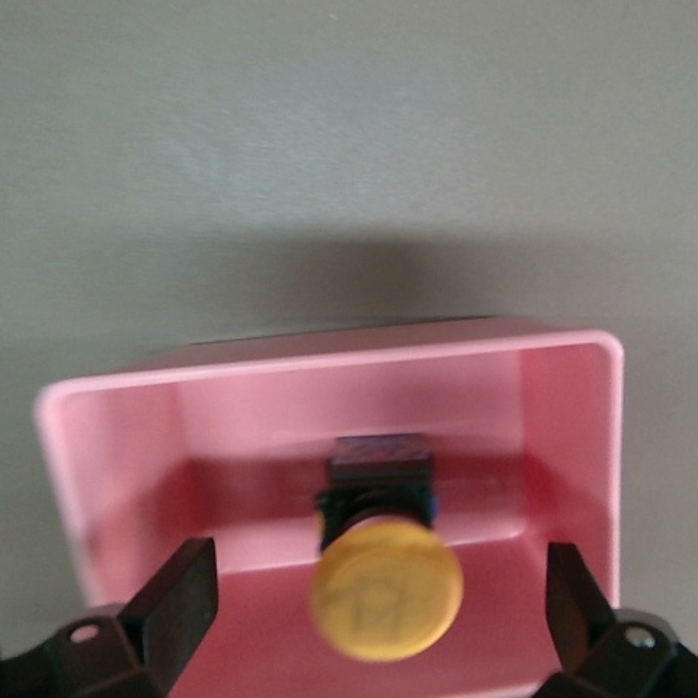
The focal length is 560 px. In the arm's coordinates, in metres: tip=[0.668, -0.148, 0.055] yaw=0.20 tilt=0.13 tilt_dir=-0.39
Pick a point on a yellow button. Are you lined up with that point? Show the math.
Yellow button: at (387, 589)
Going straight down, the gripper lands at: (386, 556)
Gap right in the picture ≈ -0.001 m
Gap up in the picture ≈ 0.006 m (as if seen from straight overhead; perspective puts the point's pixel below the landing spot)
Picture right, in the arm's axes = (cos(yaw), sin(yaw)) = (cos(0.20), sin(0.20)) = (0.980, 0.199)
Picture up, in the arm's axes = (-sin(yaw), cos(yaw)) = (-0.199, 0.980)
Move = gap right × picture right + gap up × picture up = -0.001 × (0.980, 0.199) + 0.006 × (-0.199, 0.980) = (-0.002, 0.006) m
Goal = tip + move = (0.668, -0.148) + (-0.002, 0.006) = (0.666, -0.142) m
Distance to move = √((-0.002)² + 0.006²) = 0.006 m
Lined up (within 0.02 m)? 0.006 < 0.02, so yes
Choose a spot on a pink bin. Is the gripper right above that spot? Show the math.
Pink bin: at (335, 351)
Going straight down, the gripper lands at: (386, 556)
Gap right in the picture ≈ -0.012 m
Gap up in the picture ≈ 0.060 m
Picture right, in the arm's axes = (cos(yaw), sin(yaw)) = (cos(0.20), sin(0.20)) = (0.980, 0.199)
Picture up, in the arm's axes = (-sin(yaw), cos(yaw)) = (-0.199, 0.980)
Move = gap right × picture right + gap up × picture up = -0.012 × (0.980, 0.199) + 0.060 × (-0.199, 0.980) = (-0.024, 0.056) m
Goal = tip + move = (0.668, -0.148) + (-0.024, 0.056) = (0.644, -0.092) m
Distance to move = √((-0.024)² + 0.056²) = 0.061 m
Lined up (within 0.02 m)? 0.061 ≥ 0.02, so no
